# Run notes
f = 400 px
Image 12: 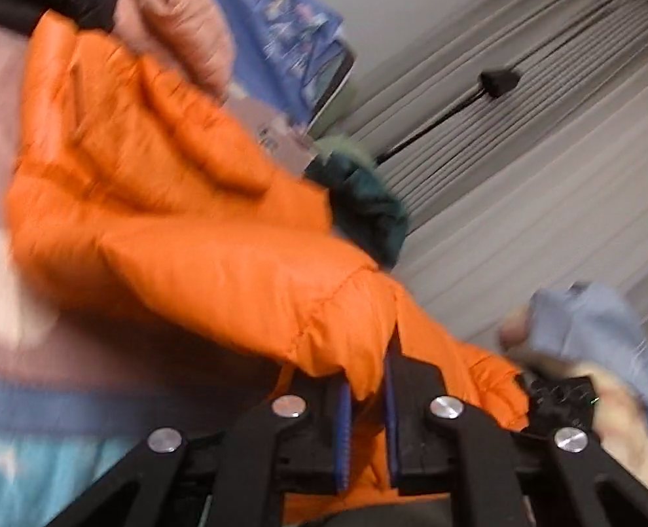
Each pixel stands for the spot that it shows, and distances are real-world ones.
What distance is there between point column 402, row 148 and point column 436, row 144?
0.5 ft or so.

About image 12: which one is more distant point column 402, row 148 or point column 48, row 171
Point column 402, row 148, it's more distant.

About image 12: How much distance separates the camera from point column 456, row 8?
Close to 5.9 ft.

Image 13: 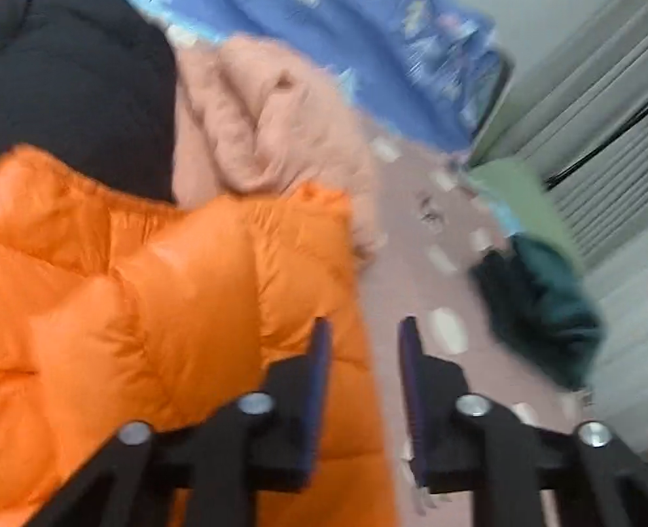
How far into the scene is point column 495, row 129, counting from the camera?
Looks like 5.2 ft.

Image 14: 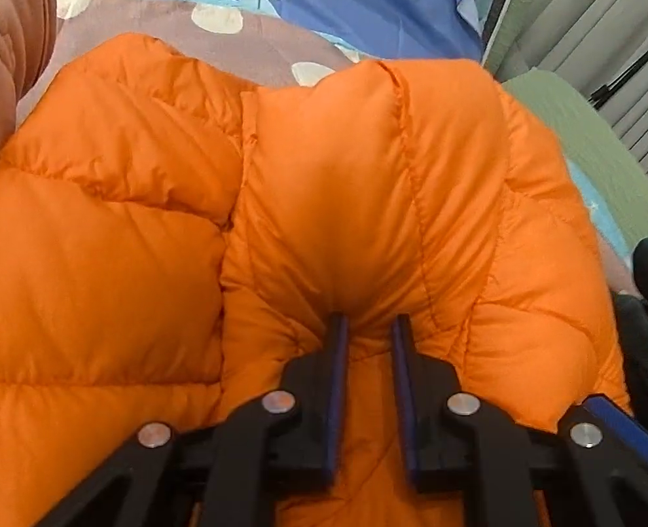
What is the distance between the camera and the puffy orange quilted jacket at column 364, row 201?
0.3 ft from the camera.

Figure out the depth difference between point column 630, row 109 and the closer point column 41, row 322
About 2.3 ft further away.

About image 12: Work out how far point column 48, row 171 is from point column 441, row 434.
Around 0.9 ft.

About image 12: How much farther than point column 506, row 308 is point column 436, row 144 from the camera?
1.1 ft farther.

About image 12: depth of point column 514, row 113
The depth is 4.9 ft.

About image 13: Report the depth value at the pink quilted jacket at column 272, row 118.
The pink quilted jacket at column 272, row 118 sits about 1.1 ft away.

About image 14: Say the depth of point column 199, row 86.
It's 0.4 ft away.

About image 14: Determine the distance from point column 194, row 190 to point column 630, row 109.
It's about 3.7 ft.

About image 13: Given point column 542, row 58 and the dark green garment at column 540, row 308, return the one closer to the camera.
The dark green garment at column 540, row 308.

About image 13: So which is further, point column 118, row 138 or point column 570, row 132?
Point column 570, row 132 sits farther back.

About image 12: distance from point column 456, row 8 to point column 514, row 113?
Best guess: 2.7 ft.

